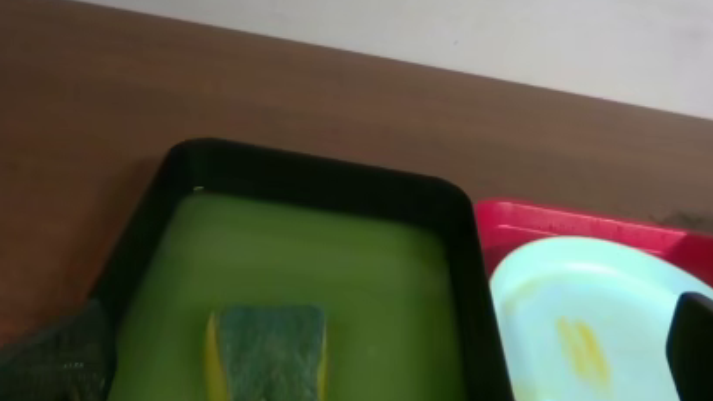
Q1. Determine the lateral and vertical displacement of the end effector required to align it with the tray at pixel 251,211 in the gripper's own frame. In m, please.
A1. 0.09 m left and 0.13 m down

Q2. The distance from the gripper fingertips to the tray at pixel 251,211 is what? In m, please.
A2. 0.28 m

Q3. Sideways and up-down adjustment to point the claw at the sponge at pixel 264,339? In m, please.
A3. 0.06 m left and 0.13 m down

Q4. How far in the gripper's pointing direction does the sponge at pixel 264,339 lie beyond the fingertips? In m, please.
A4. 0.12 m

